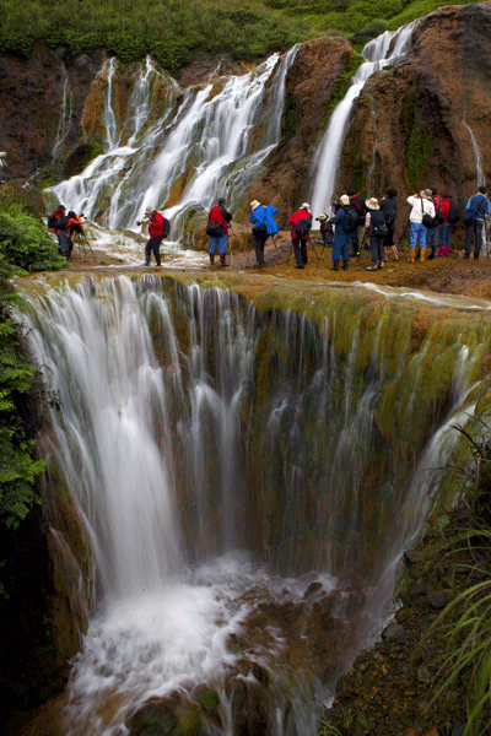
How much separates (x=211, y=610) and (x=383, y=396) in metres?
3.76

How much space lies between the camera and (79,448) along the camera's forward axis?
7.66 metres

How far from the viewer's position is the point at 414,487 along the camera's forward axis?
6.67m

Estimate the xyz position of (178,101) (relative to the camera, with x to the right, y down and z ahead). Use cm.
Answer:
(-277, -1105, 2320)

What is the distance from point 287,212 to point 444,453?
1186 centimetres

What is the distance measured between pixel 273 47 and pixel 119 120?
29.9ft

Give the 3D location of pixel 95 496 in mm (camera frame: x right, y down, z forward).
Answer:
(-2111, 1801, 7867)

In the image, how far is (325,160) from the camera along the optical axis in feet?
52.7

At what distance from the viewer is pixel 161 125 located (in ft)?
77.0

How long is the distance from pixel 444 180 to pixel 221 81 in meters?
11.5

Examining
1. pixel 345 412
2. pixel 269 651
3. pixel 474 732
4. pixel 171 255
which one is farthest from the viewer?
pixel 171 255

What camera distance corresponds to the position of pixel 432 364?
707cm

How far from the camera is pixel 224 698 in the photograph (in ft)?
20.7

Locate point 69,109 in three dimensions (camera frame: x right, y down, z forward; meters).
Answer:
(-8.71, -12.78, 27.72)

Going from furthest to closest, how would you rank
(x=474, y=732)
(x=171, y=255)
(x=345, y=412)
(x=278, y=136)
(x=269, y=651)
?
(x=278, y=136) > (x=171, y=255) > (x=345, y=412) > (x=269, y=651) > (x=474, y=732)

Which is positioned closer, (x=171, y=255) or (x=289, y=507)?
(x=289, y=507)

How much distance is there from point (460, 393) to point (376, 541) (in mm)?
2369

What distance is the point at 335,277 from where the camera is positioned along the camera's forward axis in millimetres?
11820

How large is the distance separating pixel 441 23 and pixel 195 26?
769 inches

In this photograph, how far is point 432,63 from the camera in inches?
595

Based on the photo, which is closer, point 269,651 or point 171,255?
point 269,651

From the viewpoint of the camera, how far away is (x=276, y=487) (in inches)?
347

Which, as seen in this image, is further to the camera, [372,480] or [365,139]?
[365,139]
